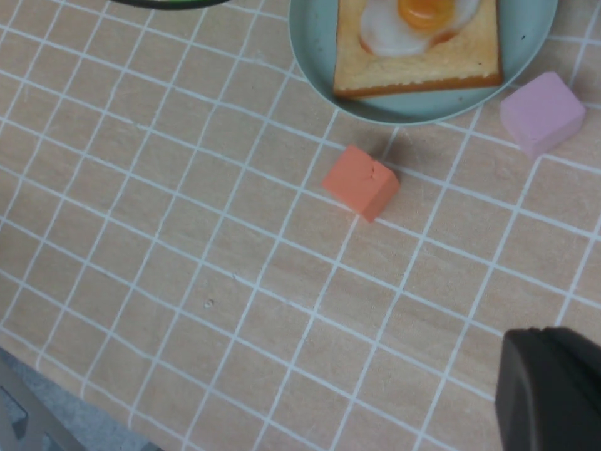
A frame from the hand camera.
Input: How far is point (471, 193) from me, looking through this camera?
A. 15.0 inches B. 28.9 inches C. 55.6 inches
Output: A
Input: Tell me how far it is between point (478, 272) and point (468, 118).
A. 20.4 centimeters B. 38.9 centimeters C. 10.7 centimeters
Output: C
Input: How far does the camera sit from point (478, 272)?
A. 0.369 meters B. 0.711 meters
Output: A
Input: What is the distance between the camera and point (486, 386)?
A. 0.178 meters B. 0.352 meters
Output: B
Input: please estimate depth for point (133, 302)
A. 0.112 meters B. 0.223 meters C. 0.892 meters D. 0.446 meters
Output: D
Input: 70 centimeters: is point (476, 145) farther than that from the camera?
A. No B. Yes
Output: A
